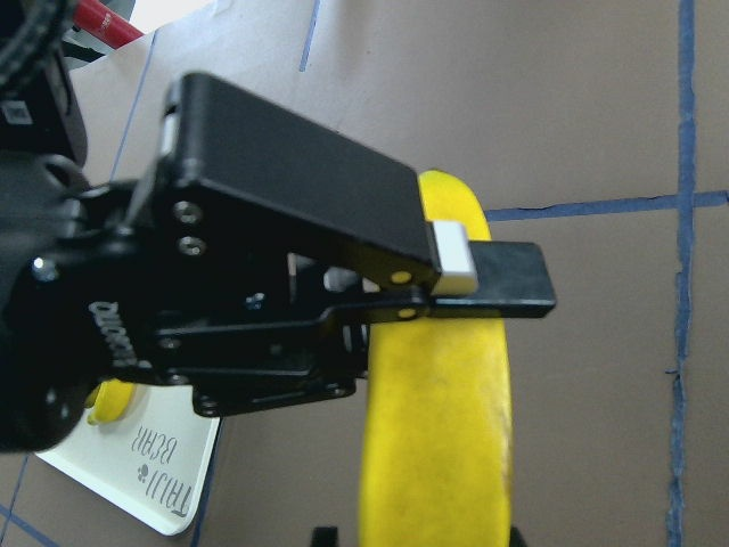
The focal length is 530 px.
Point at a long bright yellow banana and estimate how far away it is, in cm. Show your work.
Pixel: (436, 458)
Endpoints: (366, 433), (510, 433)
Apparent size = 510 - 366 = 144 px
Physical size ~ 3.6 cm
Distance = focal length * physical size / apparent size = 530 * 3.6 / 144 = 13.2 cm
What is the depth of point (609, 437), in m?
0.326
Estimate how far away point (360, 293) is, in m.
0.135
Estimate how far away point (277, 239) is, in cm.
11.0
